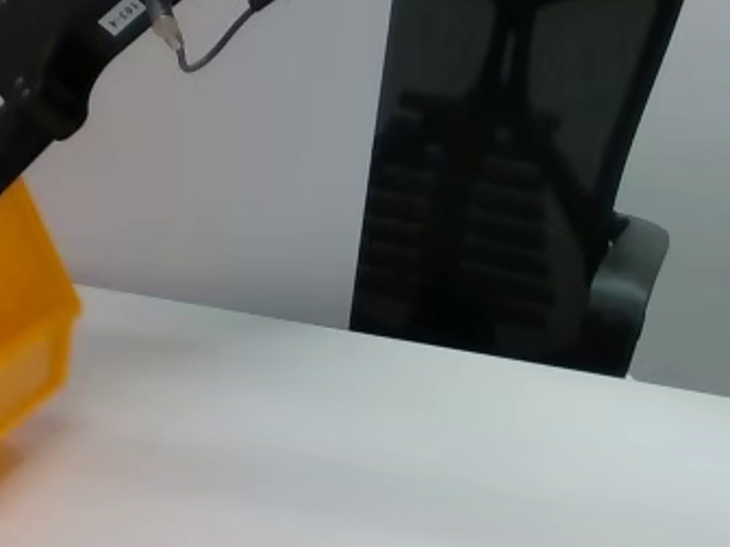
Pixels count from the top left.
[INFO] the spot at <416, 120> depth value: 177.4 centimeters
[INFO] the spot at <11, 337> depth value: 59.1 centimeters
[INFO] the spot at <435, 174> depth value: 175.4 centimeters
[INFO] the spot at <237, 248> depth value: 86.3 centimeters
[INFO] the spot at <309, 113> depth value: 83.9 centimeters
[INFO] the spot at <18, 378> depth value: 55.2 centimeters
